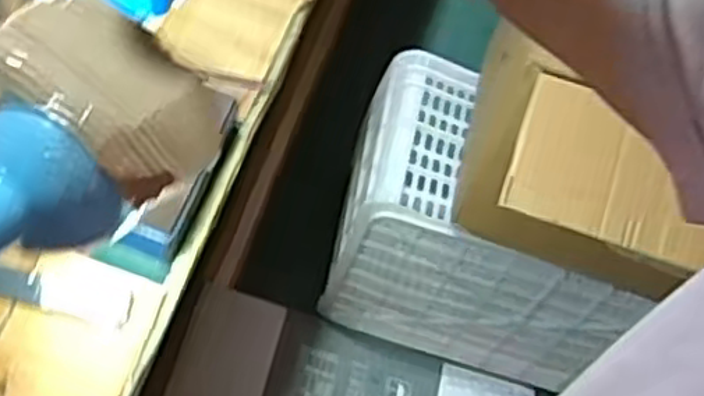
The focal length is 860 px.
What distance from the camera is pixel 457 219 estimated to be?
120.8 centimetres

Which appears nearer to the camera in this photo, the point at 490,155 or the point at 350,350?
the point at 490,155

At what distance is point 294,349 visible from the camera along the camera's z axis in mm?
1517

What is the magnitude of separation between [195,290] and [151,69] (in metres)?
1.02

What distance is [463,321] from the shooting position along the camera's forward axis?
1.43 meters

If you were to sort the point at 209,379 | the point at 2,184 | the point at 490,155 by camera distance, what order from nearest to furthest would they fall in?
the point at 2,184 → the point at 490,155 → the point at 209,379

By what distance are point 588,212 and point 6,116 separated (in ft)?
1.98

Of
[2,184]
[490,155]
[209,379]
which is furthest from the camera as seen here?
[209,379]

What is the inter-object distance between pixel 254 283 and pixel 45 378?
862 mm

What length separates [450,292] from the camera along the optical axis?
1371 millimetres

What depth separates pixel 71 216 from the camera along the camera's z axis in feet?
1.64

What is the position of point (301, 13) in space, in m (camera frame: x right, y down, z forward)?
(-0.060, -0.215, 0.989)

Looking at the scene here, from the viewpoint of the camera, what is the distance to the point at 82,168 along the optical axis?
0.49 meters

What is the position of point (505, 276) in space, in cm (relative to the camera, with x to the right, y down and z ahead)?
(21.4, 11.0, 128.8)

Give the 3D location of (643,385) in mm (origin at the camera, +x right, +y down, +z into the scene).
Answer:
(75, 48, 242)

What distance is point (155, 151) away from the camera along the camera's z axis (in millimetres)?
529

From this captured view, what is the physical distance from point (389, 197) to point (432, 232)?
0.256ft

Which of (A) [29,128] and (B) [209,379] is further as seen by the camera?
(B) [209,379]

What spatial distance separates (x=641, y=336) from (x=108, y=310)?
0.61m

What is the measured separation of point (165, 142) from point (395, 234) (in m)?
0.78

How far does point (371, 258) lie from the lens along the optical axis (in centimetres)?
136.3

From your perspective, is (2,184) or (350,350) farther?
(350,350)

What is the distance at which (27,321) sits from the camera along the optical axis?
752 millimetres
